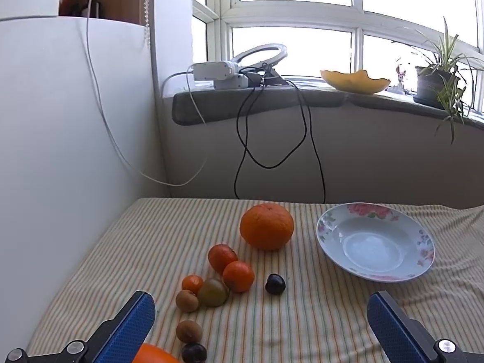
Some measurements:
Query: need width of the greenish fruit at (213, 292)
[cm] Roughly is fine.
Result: approx. 3 centimetres
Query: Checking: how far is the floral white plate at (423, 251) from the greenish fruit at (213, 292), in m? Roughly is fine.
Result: approx. 0.28 metres
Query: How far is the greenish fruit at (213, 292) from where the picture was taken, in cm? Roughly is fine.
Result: approx. 26 centimetres
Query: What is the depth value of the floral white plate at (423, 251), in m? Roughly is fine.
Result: approx. 0.30 metres
